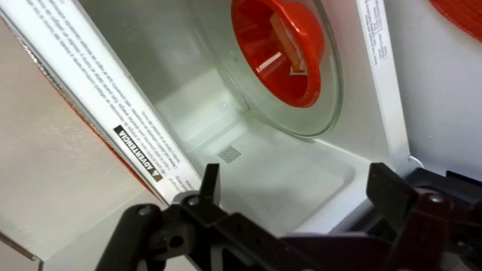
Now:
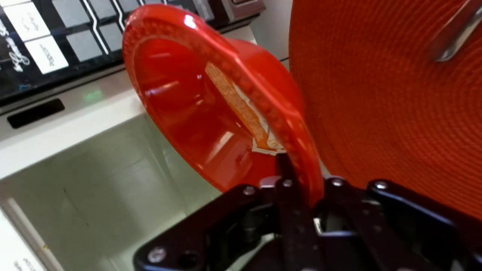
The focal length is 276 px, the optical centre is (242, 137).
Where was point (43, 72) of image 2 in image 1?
out of view
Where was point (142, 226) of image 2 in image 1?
[178, 79]
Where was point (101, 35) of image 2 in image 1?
out of view
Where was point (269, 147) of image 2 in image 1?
moved
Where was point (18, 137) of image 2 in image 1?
out of view
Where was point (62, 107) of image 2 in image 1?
out of view
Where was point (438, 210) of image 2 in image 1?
on the gripper
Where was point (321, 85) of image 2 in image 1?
out of view
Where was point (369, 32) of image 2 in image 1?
out of view
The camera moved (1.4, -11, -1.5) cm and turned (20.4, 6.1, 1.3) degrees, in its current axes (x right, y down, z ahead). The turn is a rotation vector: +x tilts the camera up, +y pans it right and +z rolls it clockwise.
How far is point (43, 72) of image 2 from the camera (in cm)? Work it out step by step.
In image 1: out of view, so can't triangulate
Depth by eye ≈ 16.2 cm
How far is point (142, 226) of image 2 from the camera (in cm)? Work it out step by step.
In image 1: (178, 79)
Lens distortion: small
Without the rotation = (178, 79) rotated by (-20.4, -6.1, -1.3) degrees = (146, 180)
Shift in y = 180 − 226 = -46 px
Pixels from centre = 180 − 137 = 43 px
Depth = (focal length × move down − pixels from centre × move ahead) / shift = (276 × (-11) − 43 × (-1.5)) / (-46) = (-3036 − (-64.5)) / (-46) = -2971.5 / (-46) = 64.6 cm
